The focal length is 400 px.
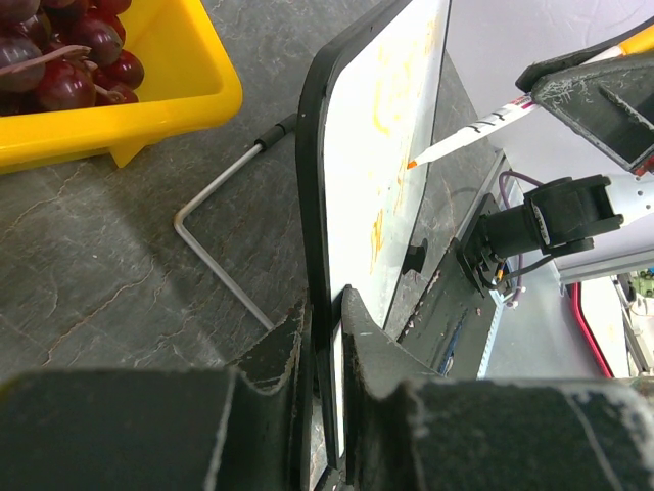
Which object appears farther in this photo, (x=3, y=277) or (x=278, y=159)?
(x=278, y=159)

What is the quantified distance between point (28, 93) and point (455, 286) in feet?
1.341

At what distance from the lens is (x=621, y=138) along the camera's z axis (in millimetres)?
228

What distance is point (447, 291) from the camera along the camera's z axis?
0.435 metres

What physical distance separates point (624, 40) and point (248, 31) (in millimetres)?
252

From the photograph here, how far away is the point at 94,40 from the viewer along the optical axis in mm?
177

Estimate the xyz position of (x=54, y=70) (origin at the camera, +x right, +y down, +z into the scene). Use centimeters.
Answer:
(-10.0, -6.3, 14.2)

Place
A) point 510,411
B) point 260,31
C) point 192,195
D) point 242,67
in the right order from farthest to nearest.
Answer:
point 260,31
point 242,67
point 192,195
point 510,411

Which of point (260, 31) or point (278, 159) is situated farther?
point (260, 31)

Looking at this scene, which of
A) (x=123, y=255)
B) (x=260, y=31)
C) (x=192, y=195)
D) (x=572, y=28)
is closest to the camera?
(x=123, y=255)

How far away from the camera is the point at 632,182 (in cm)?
45.6

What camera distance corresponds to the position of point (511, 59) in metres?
0.688

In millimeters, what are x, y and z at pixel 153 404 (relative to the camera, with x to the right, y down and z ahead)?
(-14, 12, 31)

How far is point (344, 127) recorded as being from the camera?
111 millimetres

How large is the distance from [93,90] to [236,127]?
0.124m

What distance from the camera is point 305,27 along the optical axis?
1.233 feet

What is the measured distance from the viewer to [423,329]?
380 mm

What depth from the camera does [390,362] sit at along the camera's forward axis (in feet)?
0.266

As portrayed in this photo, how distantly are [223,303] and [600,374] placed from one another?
0.903 meters

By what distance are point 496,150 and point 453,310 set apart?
46.5 cm

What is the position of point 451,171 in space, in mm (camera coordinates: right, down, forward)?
(162, -103, 551)

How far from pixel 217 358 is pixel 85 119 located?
13.3cm

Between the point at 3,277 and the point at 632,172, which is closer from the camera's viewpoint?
the point at 3,277
